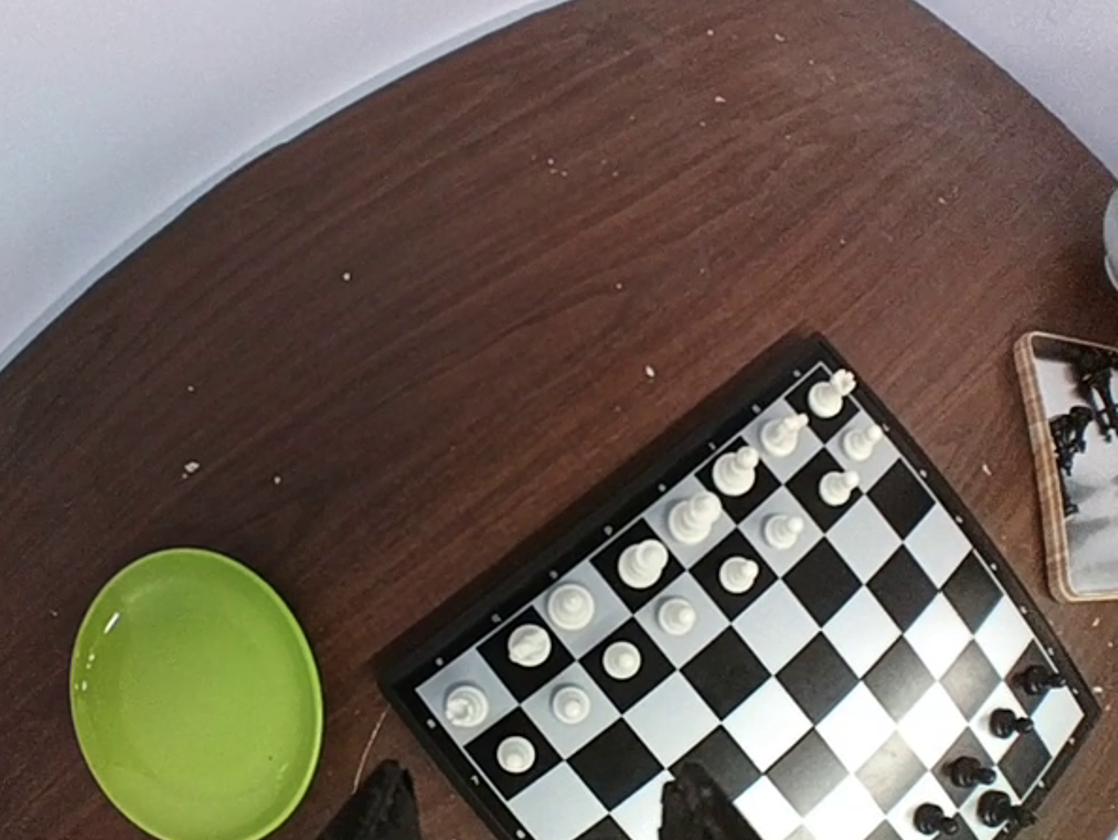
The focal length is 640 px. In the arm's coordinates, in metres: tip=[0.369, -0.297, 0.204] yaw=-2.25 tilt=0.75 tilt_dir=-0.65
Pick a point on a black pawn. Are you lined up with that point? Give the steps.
Black pawn: pixel (932, 822)
Where the gripper would land if lowered straight down: (553, 720)
Offset right in the image ≈ 0.181 m
Offset up in the image ≈ -0.066 m
Image right, in the arm's axes = (cos(yaw), sin(yaw)) = (cos(-2.25), sin(-2.25)) = (-0.628, -0.778)
Image up, in the arm's axes = (-sin(yaw), cos(yaw)) = (0.778, -0.628)
Move = offset right × image right + offset up × image up = 0.181 × (-0.628, -0.778) + (-0.066) × (0.778, -0.628) = (-0.165, -0.099) m
Goal = tip + move = (0.369, -0.297) + (-0.165, -0.099) = (0.204, -0.396) m
Distance to move = √((-0.165)² + (-0.099)²) = 0.192 m
Lined up (within 0.02 m)? 0.192 ≥ 0.02, so no
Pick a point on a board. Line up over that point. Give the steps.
Board: pixel (827, 690)
Where the gripper would land if lowered straight down: (553, 720)
Offset right in the image ≈ 0.126 m
Offset up in the image ≈ 0.006 m
Image right, in the arm's axes = (cos(yaw), sin(yaw)) = (cos(-2.25), sin(-2.25)) = (-0.628, -0.778)
Image up, in the arm's axes = (-sin(yaw), cos(yaw)) = (0.778, -0.628)
Move = offset right × image right + offset up × image up = 0.126 × (-0.628, -0.778) + 0.006 × (0.778, -0.628) = (-0.074, -0.102) m
Goal = tip + move = (0.369, -0.297) + (-0.074, -0.102) = (0.295, -0.399) m
Distance to move = √((-0.074)² + (-0.102)²) = 0.126 m
Lined up already (within 0.02 m)? 0.126 ≥ 0.02, so no
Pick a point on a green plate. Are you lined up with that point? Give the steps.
Green plate: pixel (196, 677)
Where the gripper would land if lowered straight down: (553, 720)
Offset right in the image ≈ -0.179 m
Offset up in the image ≈ 0.008 m
Image right, in the arm's axes = (cos(yaw), sin(yaw)) = (cos(-2.25), sin(-2.25)) = (-0.628, -0.778)
Image up, in the arm's axes = (-sin(yaw), cos(yaw)) = (0.778, -0.628)
Move = offset right × image right + offset up × image up = -0.179 × (-0.628, -0.778) + 0.008 × (0.778, -0.628) = (0.119, 0.134) m
Goal = tip + move = (0.369, -0.297) + (0.119, 0.134) = (0.488, -0.163) m
Distance to move = √(0.119² + 0.134²) = 0.179 m
Lined up (within 0.02 m)? 0.179 ≥ 0.02, so no
